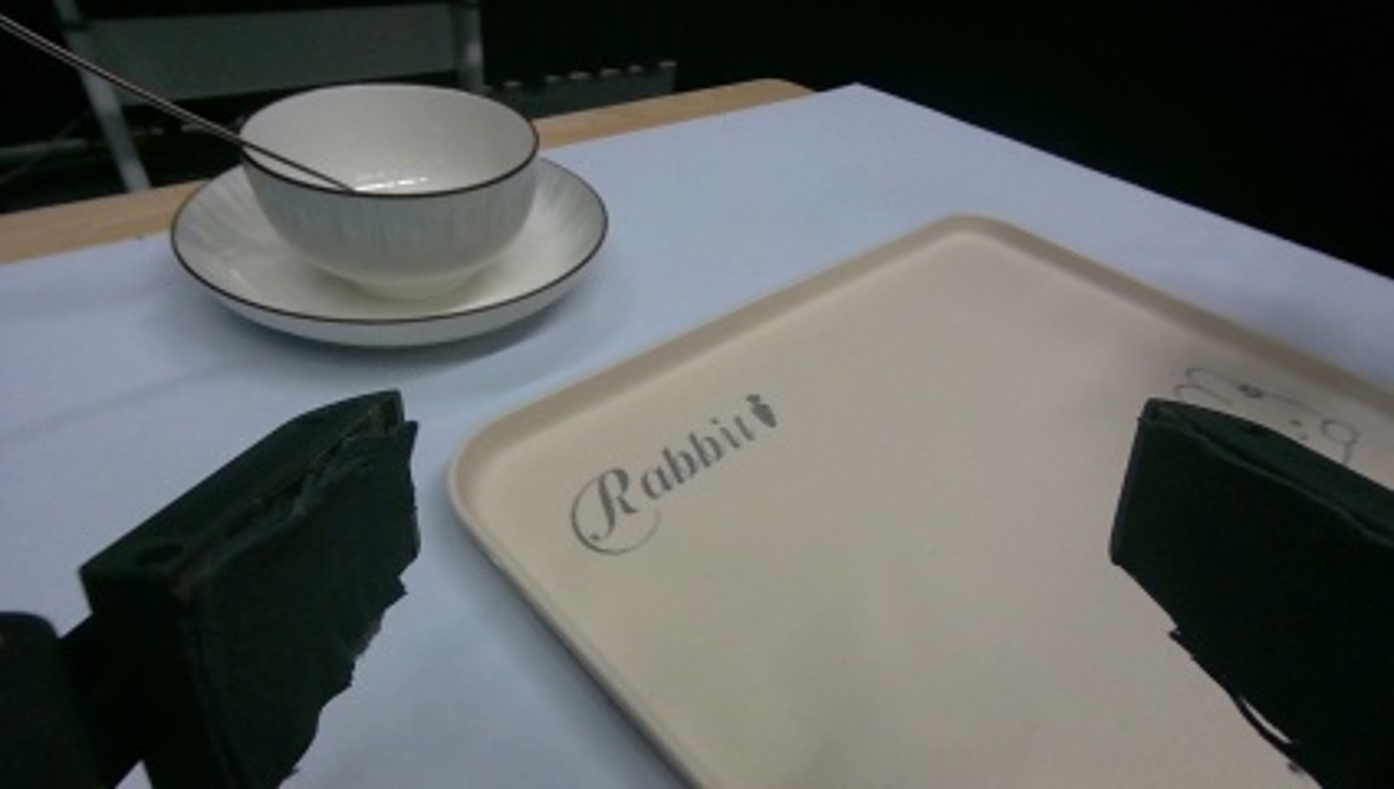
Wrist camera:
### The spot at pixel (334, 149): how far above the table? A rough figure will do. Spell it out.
fifty-four millimetres

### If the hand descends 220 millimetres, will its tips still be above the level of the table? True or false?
false

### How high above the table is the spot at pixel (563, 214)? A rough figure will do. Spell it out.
twenty millimetres

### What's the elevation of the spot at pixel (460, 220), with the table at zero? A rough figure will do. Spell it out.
fifty-seven millimetres

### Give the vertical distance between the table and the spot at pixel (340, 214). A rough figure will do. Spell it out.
sixty-one millimetres

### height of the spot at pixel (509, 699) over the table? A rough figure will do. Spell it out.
zero millimetres

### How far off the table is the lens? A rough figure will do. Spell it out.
one hundred eighty-six millimetres

